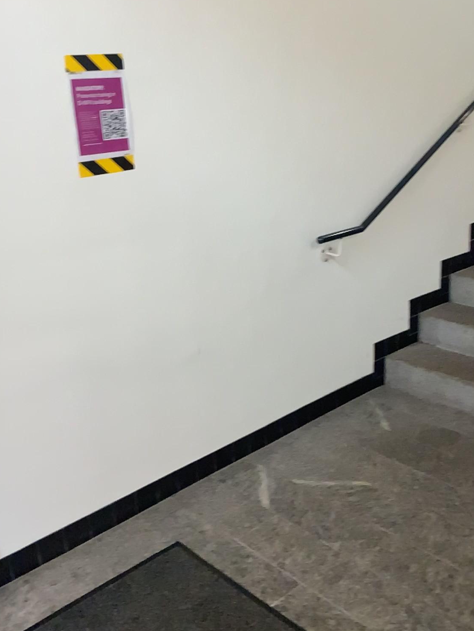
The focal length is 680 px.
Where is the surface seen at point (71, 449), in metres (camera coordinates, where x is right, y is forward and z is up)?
(-0.57, 2.36, -0.46)

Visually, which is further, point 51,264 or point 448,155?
point 448,155

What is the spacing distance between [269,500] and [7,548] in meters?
0.95

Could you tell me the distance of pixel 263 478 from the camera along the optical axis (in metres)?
2.78

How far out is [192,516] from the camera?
8.38 ft

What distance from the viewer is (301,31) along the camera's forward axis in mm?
2687

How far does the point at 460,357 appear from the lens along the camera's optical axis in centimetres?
341

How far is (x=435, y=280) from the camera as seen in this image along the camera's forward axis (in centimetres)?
380

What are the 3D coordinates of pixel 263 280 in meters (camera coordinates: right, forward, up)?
(0.11, 2.83, 0.15)

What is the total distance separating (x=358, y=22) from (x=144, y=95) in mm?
1195

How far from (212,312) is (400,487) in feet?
3.29

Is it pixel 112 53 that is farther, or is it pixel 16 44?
pixel 112 53

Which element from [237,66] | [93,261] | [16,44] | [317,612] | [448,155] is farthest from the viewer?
[448,155]

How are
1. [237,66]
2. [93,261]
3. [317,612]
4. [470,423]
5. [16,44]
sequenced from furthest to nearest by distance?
[470,423] > [237,66] > [93,261] > [317,612] > [16,44]

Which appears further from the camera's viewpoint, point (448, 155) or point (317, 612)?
point (448, 155)

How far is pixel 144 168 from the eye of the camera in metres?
2.32

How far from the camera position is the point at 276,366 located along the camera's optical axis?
3.00m

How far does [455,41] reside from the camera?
3427mm

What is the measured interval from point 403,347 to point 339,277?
0.65m

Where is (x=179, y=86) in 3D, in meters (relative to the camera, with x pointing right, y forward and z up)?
(-0.20, 2.34, 0.80)

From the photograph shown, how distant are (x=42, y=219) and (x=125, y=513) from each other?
1133 millimetres

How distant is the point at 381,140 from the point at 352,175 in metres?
0.26

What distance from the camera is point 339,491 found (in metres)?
2.67
